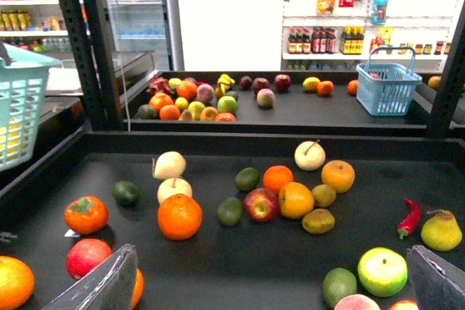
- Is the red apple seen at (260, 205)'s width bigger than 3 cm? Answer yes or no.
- Yes.
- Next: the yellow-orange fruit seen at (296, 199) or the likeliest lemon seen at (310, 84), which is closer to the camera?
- Of the yellow-orange fruit seen at (296, 199) and the likeliest lemon seen at (310, 84), the camera is closer to the yellow-orange fruit.
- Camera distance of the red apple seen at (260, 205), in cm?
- The red apple seen at (260, 205) appears at a camera distance of 74.2 cm.
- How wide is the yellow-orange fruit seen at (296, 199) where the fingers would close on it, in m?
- The yellow-orange fruit seen at (296, 199) measures 0.083 m across.
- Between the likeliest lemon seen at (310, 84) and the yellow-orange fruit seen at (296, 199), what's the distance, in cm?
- As the crow flies, the likeliest lemon seen at (310, 84) to the yellow-orange fruit seen at (296, 199) is 107.7 cm.
